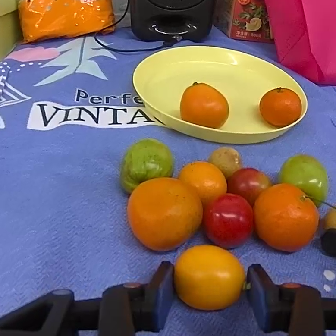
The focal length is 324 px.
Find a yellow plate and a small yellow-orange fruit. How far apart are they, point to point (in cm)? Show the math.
Yellow plate: at (164, 77), depth ≈ 34.2 cm
Small yellow-orange fruit: at (210, 277), depth ≈ 14.1 cm
Difference in the image plane ≈ 17.5 cm
Depth difference = 34.2 - 14.1 = 20.1 cm
Distance = √(difference in the image plane² + depth difference²) = √(17.5² + 20.1²) = 26.7 cm
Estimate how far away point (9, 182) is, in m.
0.202
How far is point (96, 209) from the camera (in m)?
0.199
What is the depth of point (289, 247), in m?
0.183
